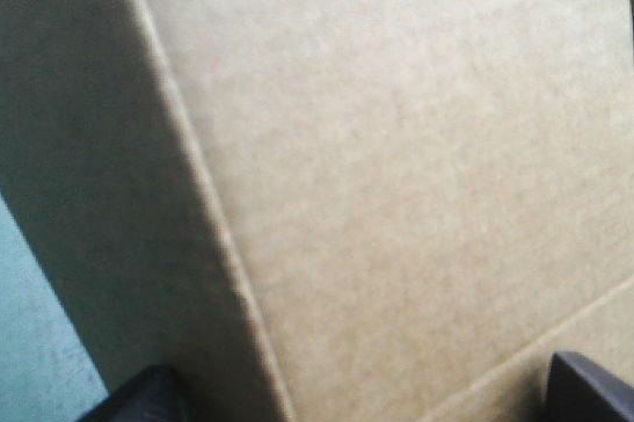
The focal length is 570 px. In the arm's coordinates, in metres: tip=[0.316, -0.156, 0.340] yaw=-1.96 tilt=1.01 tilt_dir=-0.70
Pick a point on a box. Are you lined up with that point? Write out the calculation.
Box: at (432, 209)
Where the gripper would land, going straight down: (366, 400)
Gap right in the image ≈ -0.003 m
Gap up in the image ≈ 0.024 m
Image right, in the arm's axes = (cos(yaw), sin(yaw)) = (cos(-1.96), sin(-1.96)) = (-0.379, -0.925)
Image up, in the arm's axes = (-sin(yaw), cos(yaw)) = (0.925, -0.379)
Move = gap right × image right + gap up × image up = -0.003 × (-0.379, -0.925) + 0.024 × (0.925, -0.379) = (0.023, -0.006) m
New position = tip + move = (0.316, -0.156) + (0.023, -0.006) = (0.339, -0.162) m
Length of the move = √(0.023² + (-0.006)²) = 0.024 m
Lined up (within 0.02 m)? 0.024 ≥ 0.02, so no
